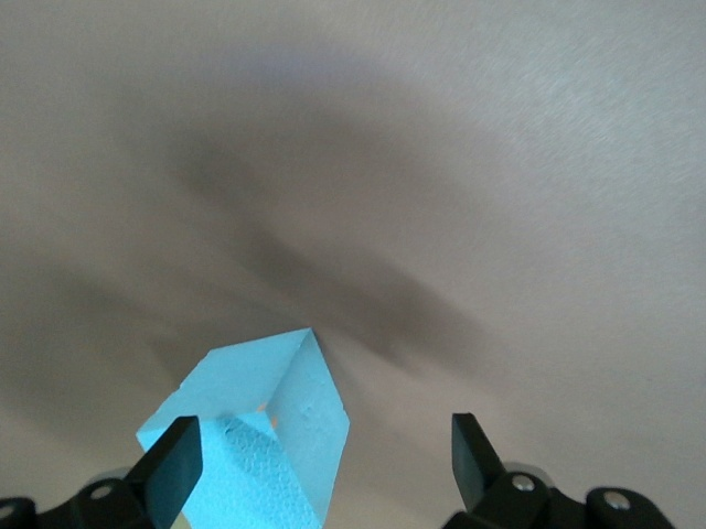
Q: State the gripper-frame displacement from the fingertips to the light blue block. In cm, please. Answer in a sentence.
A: For the jaws to reach the light blue block, they need to travel 2.3 cm left, 1.3 cm up and 0.7 cm back.
